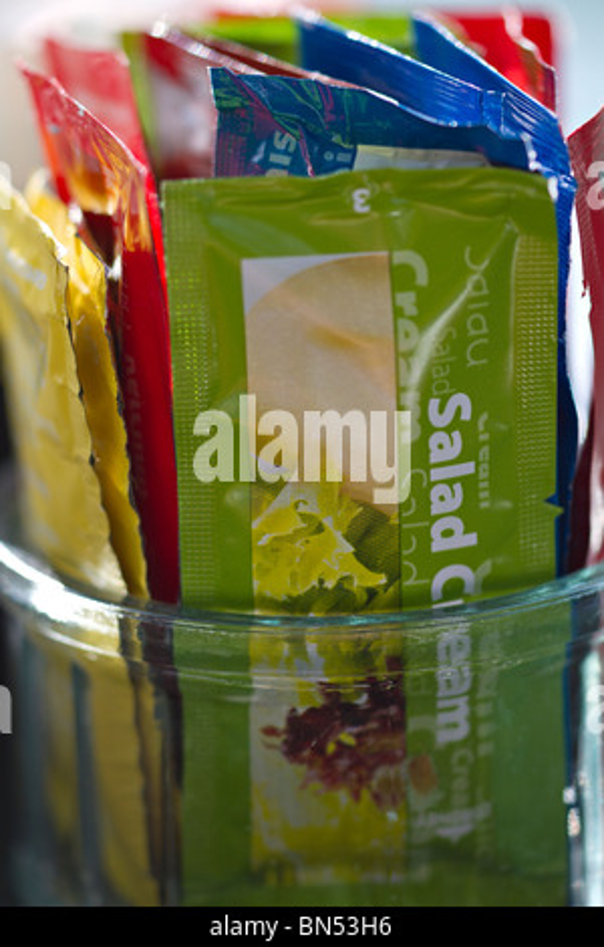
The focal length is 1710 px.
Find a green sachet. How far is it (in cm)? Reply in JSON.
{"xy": [333, 545], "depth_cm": 23.6}
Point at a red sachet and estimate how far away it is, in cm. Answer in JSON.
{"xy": [135, 307], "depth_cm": 23.6}
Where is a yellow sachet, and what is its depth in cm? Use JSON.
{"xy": [97, 381], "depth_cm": 24.2}
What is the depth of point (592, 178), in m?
0.231
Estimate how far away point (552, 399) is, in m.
0.237
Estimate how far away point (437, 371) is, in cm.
23.0
